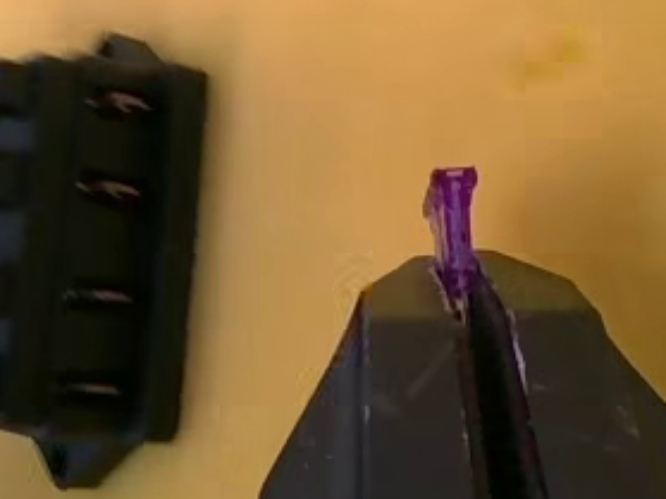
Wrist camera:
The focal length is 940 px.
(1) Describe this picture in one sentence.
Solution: Dark gripper jaws hold a small purple fuse-like piece above a yellow-orange surface, with a black slotted block on the left.
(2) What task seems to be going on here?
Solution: The gripper seems to be moving a small purple fuse to or from the black slotted holder.
(3) Find the depth of the small mauve fuse @ [449, 208]. Measure in inches. Number only.
Solution: 3.9
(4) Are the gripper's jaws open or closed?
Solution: The jaws are nearly closed, pinching a small piece between their tips.
(5) Looking at this photo, what's the depth of pixel [375, 75] (inches)? Number only.
Solution: 5.1
(6) Which is farther out, pixel [106, 3] or pixel [125, 469]?
Solution: pixel [106, 3]
(7) Tell me the distance from the viewpoint to pixel [72, 266]. Measure in inches. Number only.
Solution: 6.0
